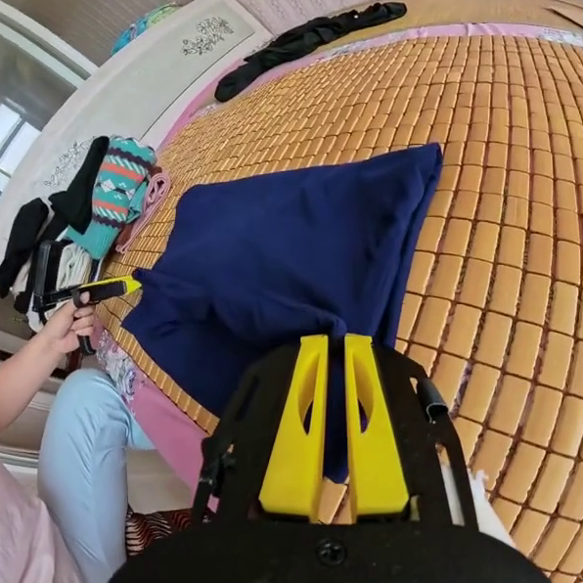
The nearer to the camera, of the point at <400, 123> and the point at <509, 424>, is the point at <509, 424>.
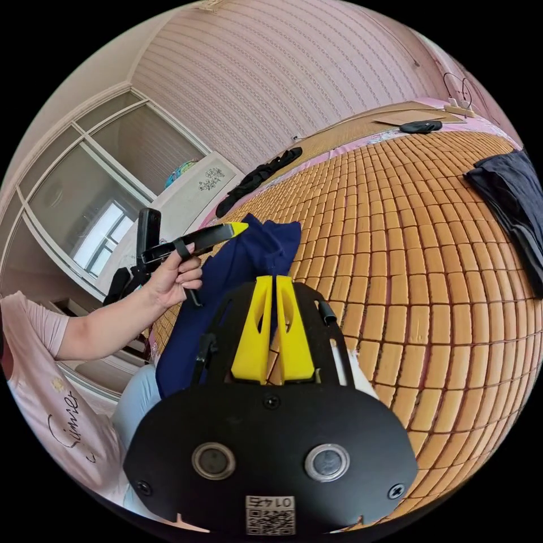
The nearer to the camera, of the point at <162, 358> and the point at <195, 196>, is the point at <162, 358>.
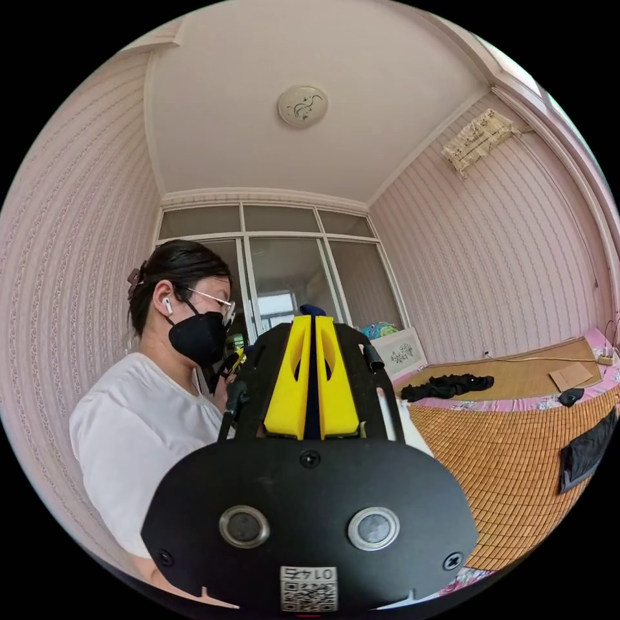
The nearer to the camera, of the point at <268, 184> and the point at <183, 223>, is the point at <183, 223>.
